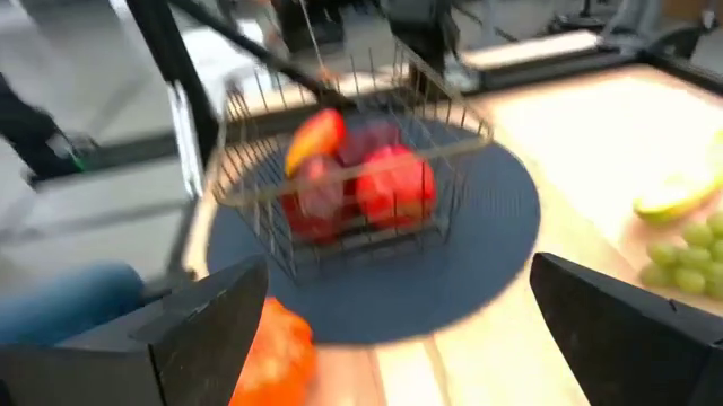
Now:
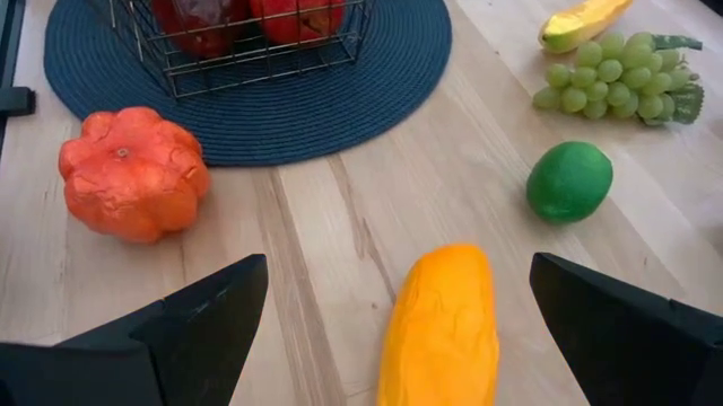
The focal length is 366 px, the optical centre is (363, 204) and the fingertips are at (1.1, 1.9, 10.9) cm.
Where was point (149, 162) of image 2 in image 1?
[271, 355]
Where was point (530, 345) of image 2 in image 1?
out of view
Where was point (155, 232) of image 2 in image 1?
out of view
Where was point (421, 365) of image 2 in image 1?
out of view
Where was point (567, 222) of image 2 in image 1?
out of view
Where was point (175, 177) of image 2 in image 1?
[289, 367]
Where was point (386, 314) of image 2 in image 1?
out of view
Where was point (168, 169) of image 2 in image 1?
[284, 360]
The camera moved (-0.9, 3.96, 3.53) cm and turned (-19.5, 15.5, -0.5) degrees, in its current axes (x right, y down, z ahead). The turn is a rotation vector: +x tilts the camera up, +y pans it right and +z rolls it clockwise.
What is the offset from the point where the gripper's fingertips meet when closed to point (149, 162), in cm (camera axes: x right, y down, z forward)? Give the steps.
Match in image 1: (271, 355)
Lens distortion: small
Without the rotation = (271, 355) rotated by (19.5, -15.5, 0.5) degrees = (166, 229)
Disparity in y = 229 - 162 = 67 px
Pixels from centre = 229 - 204 = 25 px
Depth = (focal length · move down - pixels from centre · move ahead) / disparity = (366 · 3.96 - 25 · 3.53) / 67 = (1449.36 - 88.25) / 67 = 1361.11 / 67 = 20.3 cm
Right of the camera = (x - centre x) · depth / focal length = (149 - 363) · 20.3 / 366 = -11.9 cm
Down from the camera = (y - centre y) · depth / focal length = (162 - 204) · 20.3 / 366 = -2.3 cm
From the fingertips = (right, down, depth) - fingertips = (-11.9, -2.3, 20.3) - (1.1, 1.9, 10.9) = (-13.0, -4.2, 9.4) cm
Between the fingers? no
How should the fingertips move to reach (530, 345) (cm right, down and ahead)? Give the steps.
Match in image 1: out of view, so can't triangulate
Depth ≈ 21.8 cm
Right of the camera ≈ 10.1 cm
Down from the camera ≈ 8.5 cm
From the fingertips = (right, down, depth) - fingertips = (10.1, 8.5, 21.8) - (1.1, 1.9, 10.9) = (9.0, 6.6, 10.9) cm
Between the fingers? no
